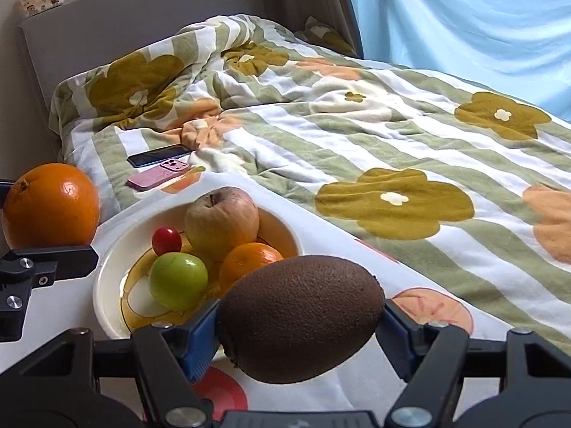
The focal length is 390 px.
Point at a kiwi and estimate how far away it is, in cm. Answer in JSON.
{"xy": [299, 315], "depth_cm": 11.6}
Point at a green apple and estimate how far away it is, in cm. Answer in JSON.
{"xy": [179, 278], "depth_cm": 30.7}
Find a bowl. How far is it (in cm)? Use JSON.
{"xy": [124, 304], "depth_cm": 33.5}
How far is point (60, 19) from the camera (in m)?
0.967
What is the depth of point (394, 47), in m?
1.536
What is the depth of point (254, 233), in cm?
35.7
